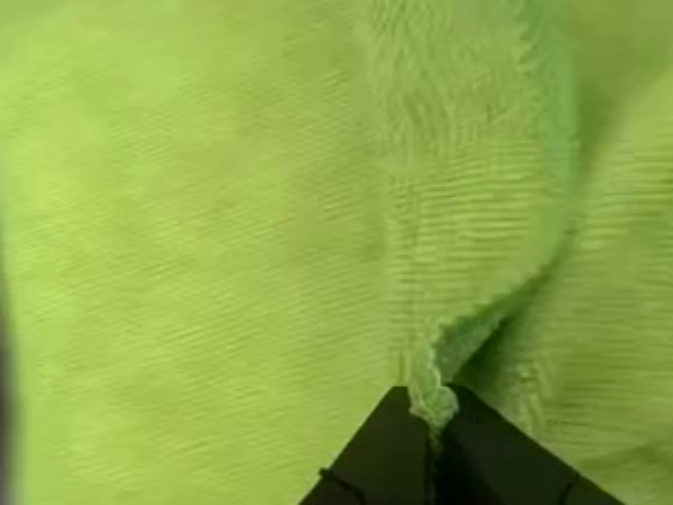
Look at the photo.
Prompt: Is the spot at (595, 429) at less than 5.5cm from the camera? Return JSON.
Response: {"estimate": false}

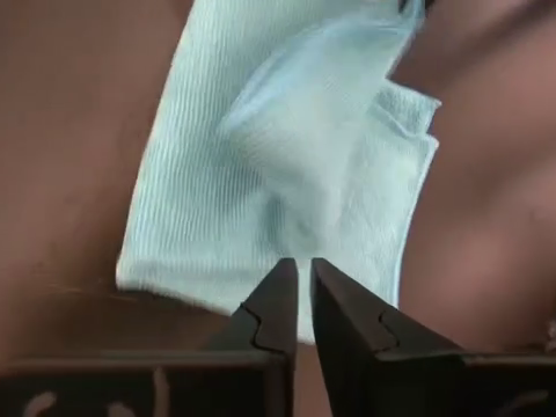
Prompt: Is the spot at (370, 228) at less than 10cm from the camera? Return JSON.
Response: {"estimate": false}

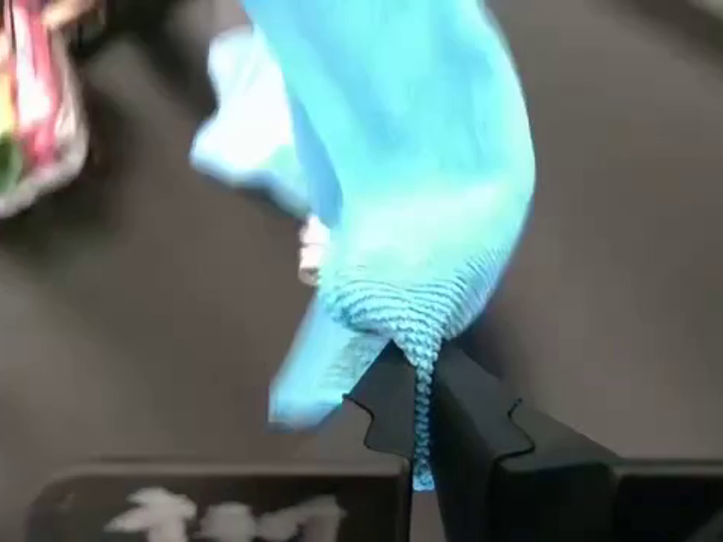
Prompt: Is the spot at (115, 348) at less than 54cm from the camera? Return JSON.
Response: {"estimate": true}

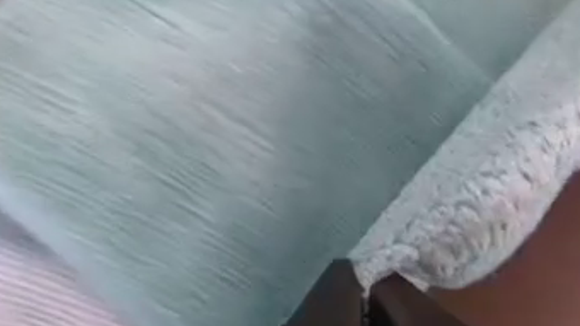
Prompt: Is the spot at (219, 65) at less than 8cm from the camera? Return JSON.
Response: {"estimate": false}

